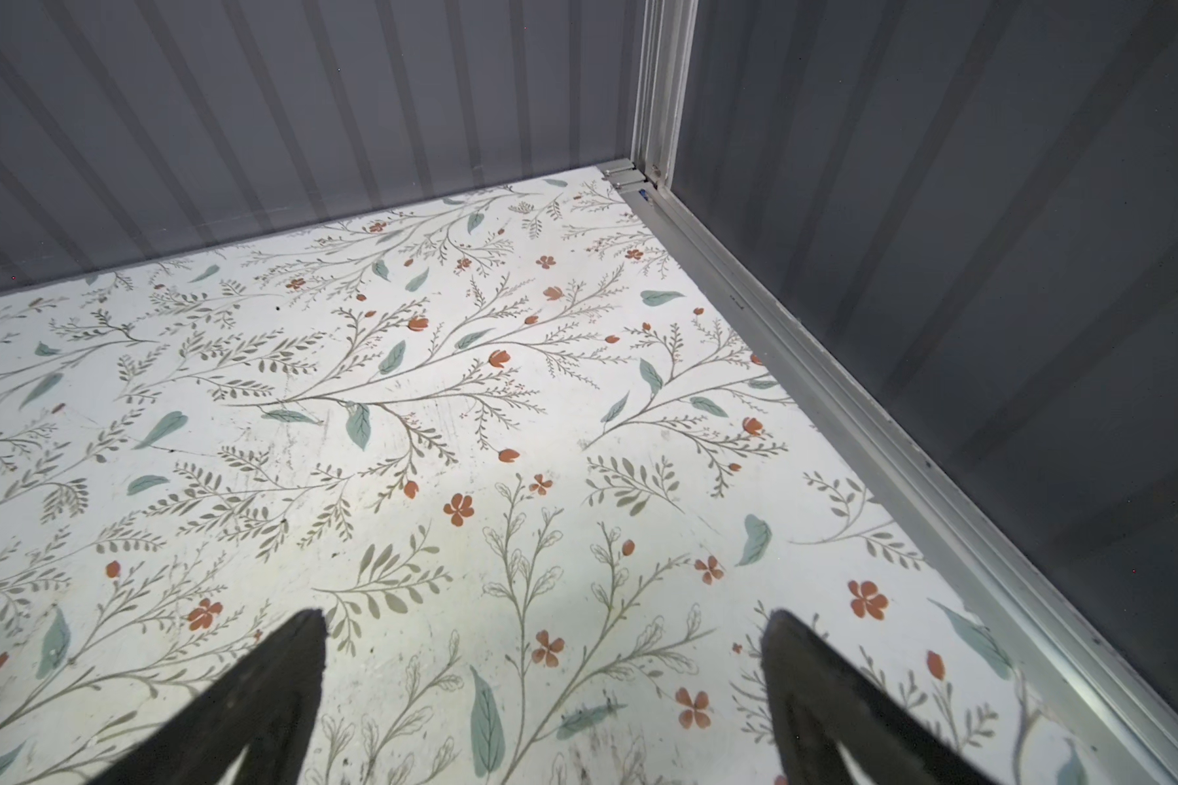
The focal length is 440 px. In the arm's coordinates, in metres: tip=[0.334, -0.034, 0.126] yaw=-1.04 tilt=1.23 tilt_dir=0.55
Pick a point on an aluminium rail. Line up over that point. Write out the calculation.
Aluminium rail: at (891, 441)
Going straight down, the gripper lands at: (553, 725)
Offset right in the image ≈ 0.219 m
Offset up in the image ≈ 0.138 m
Image right, in the arm's axes = (cos(yaw), sin(yaw)) = (cos(-1.04), sin(-1.04)) = (0.506, -0.862)
Image up, in the arm's axes = (-sin(yaw), cos(yaw)) = (0.862, 0.506)
Move = offset right × image right + offset up × image up = 0.219 × (0.506, -0.862) + 0.138 × (0.862, 0.506) = (0.230, -0.119) m
New position = tip + move = (0.334, -0.034) + (0.230, -0.119) = (0.564, -0.153) m
Distance to move = √(0.230² + (-0.119)²) = 0.259 m
Lined up before moving (within 0.02 m)? 0.259 ≥ 0.02, so no
